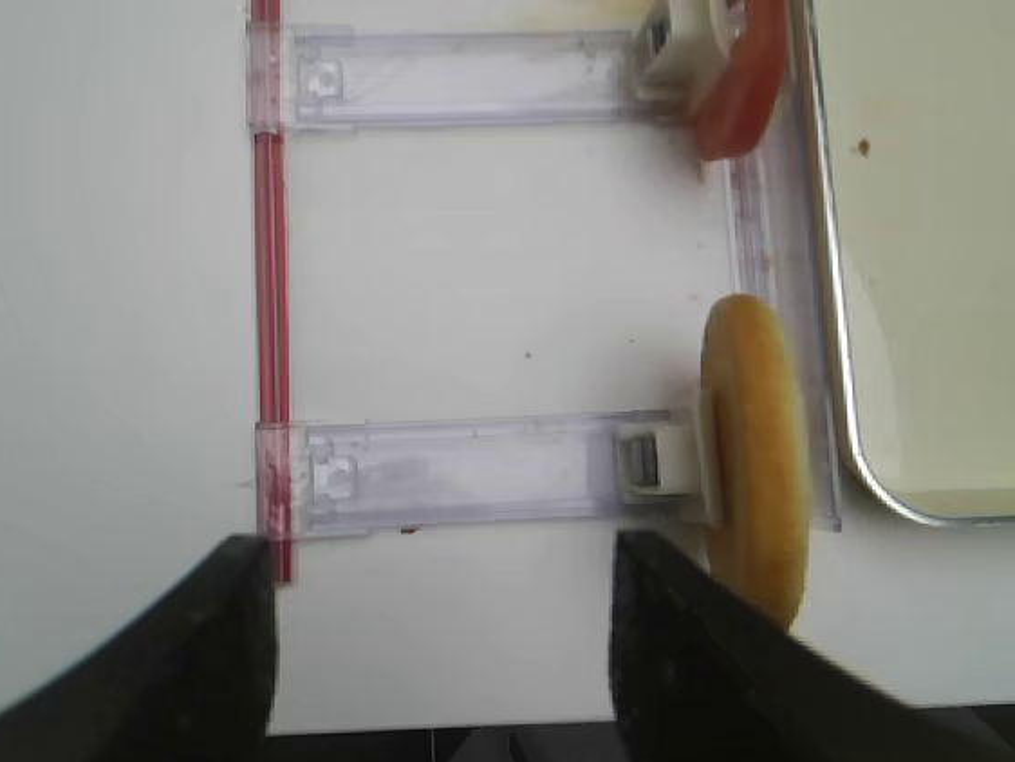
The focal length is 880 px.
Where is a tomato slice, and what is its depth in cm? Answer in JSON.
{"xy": [732, 118], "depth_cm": 27.3}
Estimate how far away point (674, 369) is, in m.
0.30
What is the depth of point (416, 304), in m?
0.30
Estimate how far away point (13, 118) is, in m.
0.31
